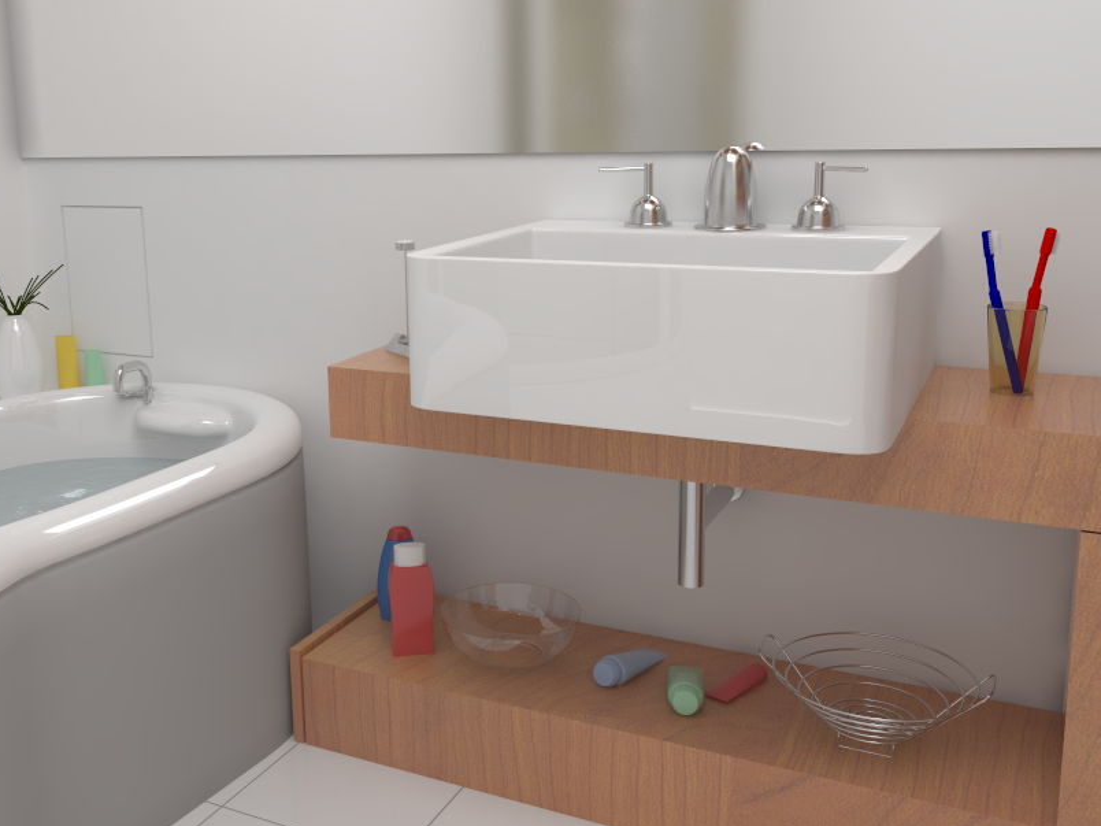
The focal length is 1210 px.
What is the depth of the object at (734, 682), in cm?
201.3
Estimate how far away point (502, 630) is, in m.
2.096
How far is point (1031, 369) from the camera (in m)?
1.666
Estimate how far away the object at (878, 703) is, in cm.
183.5
